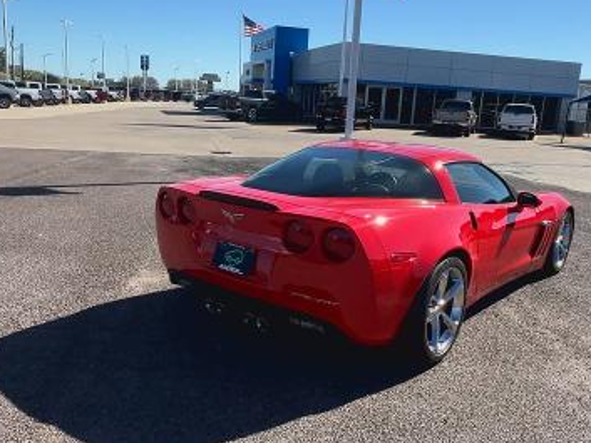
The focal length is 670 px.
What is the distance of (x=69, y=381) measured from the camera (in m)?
3.60

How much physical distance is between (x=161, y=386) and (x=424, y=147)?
2.63 m

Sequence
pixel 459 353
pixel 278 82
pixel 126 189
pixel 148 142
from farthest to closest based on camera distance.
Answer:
pixel 278 82 → pixel 148 142 → pixel 126 189 → pixel 459 353

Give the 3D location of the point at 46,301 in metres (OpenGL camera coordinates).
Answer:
(-1.81, -0.58, -4.88)

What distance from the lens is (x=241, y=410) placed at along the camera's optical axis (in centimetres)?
339

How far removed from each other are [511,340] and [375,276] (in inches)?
64.4

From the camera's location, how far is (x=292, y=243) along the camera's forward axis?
362cm

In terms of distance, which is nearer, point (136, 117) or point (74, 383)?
point (74, 383)

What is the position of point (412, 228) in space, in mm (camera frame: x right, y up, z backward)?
(661, -38, -3779)

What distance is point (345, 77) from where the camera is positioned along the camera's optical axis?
39.8 meters

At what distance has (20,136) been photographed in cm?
2029

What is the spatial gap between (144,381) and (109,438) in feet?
1.98

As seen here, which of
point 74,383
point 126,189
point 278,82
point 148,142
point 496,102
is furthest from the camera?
point 278,82

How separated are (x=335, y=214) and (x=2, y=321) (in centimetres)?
239

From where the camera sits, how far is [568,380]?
403 centimetres

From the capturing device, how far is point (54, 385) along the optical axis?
355 cm

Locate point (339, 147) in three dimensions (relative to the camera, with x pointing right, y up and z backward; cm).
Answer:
(32, 55, -497)

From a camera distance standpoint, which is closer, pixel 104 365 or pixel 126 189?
pixel 104 365

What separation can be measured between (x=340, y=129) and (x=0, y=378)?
2978cm

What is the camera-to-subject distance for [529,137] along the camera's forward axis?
34.8 m

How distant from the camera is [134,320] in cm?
460

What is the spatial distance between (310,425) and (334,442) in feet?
0.59

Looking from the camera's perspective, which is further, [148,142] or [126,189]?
[148,142]
